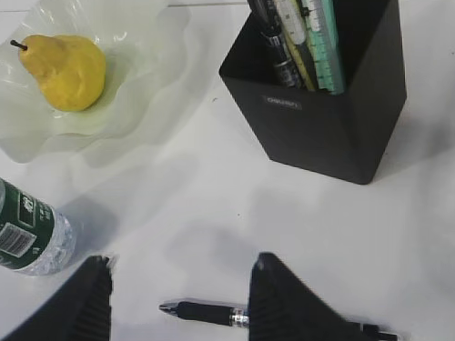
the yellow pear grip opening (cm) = 7.0
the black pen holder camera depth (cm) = 22.8
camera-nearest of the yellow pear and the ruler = ruler
